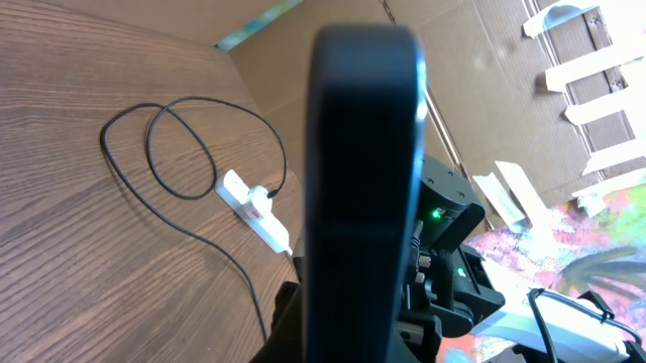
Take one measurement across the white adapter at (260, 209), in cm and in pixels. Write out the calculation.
Real size ≈ 6.5 cm
Edges: (248, 223), (271, 199)
Size in the image = √((271 - 248)² + (223 - 199)²) = 33 px
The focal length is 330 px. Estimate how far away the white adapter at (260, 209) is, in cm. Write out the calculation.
Distance from the camera = focal length × real size / size in the image = 330 × 6.5 / 33 = 65.0 cm
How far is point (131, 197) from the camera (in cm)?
43.6
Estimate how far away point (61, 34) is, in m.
0.449
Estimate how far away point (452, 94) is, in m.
0.862
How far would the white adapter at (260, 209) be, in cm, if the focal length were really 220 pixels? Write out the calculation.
Distance from the camera = focal length × real size / size in the image = 220 × 6.5 / 33 = 43.3 cm
